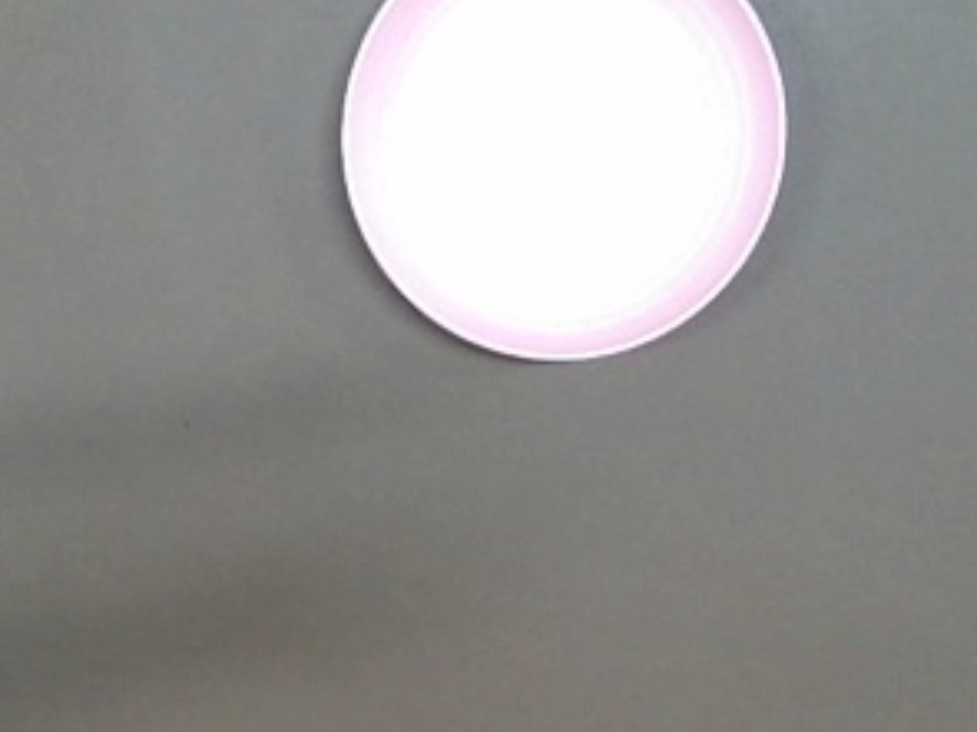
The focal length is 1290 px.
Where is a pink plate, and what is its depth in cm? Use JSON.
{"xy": [567, 87], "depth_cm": 57.9}
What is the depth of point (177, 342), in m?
0.613
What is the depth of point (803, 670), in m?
0.642
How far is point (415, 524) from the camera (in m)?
0.630
